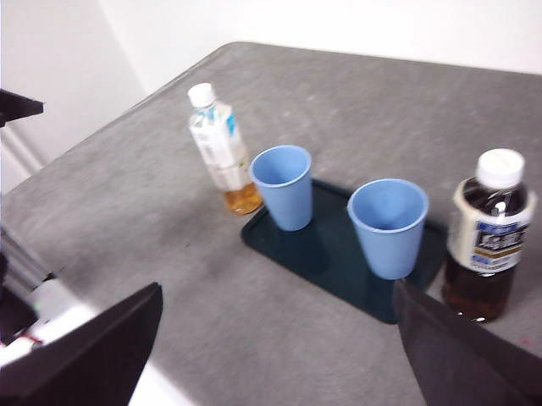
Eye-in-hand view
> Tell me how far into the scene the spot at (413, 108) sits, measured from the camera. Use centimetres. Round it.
Its depth is about 71cm.
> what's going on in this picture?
two blue cups sit on a dark tray on a grey surface, with a white-capped bottle on either side and dark gripper fingers at the bottom edge.
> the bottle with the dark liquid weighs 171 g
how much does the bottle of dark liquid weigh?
171 g
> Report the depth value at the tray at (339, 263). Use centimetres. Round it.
I'd estimate 51cm.
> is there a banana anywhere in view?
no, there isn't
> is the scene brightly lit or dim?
brightly lit
